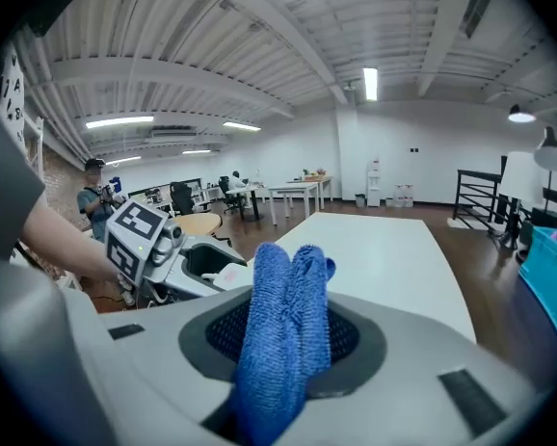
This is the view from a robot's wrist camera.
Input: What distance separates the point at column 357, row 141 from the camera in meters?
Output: 2.96
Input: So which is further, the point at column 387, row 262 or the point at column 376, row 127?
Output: point at column 376, row 127
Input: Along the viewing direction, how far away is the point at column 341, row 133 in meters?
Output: 3.07
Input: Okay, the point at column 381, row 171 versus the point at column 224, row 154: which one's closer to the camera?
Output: point at column 381, row 171
